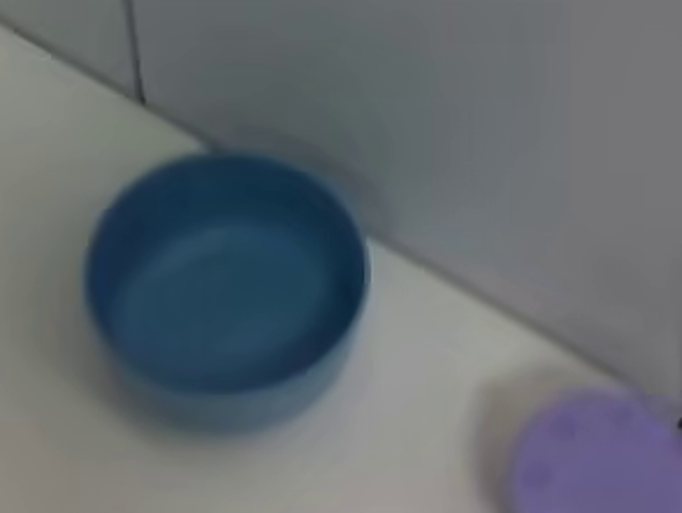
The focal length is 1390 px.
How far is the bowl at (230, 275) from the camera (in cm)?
60.4
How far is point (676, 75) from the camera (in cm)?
43.3
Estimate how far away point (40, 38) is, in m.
0.71
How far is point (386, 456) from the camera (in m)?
0.57
